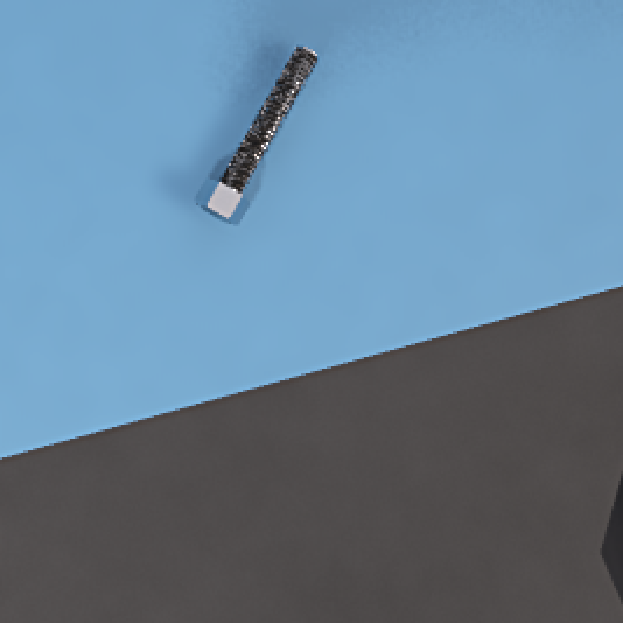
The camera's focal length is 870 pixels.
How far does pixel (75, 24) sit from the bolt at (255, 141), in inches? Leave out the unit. 2.4
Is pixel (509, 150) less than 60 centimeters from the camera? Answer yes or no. Yes.
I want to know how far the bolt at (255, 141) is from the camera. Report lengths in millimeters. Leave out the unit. 240
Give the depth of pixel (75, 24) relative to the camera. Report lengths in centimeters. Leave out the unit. 23.6
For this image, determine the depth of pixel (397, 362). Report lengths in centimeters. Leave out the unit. 26.1
